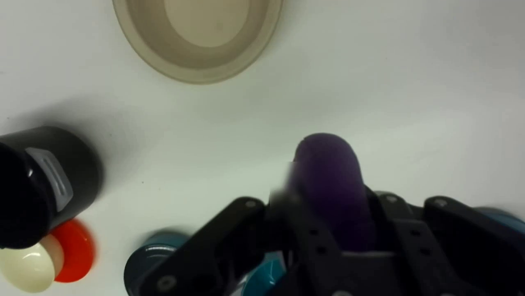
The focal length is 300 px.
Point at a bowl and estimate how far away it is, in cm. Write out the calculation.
Position in the image: (199, 39)
Edges: (129, 41), (268, 41)
Size in pixels = 268 - 129 = 139 px
Actual size ≈ 13.0 cm
Depth = focal length × actual size / size in pixels = 300 × 13.0 / 139 = 28.1 cm
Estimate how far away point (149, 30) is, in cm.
28.8
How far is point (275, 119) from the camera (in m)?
0.325
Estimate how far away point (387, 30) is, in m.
0.289
